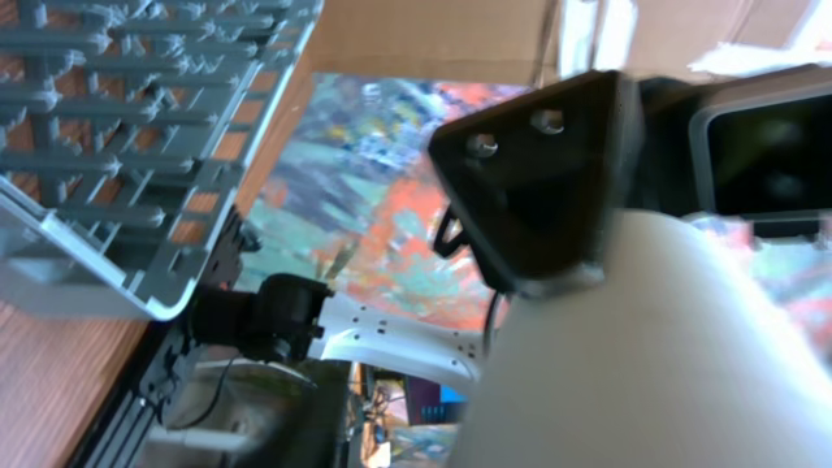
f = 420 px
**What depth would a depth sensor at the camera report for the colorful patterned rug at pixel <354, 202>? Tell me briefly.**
About 104.5 cm from the camera.

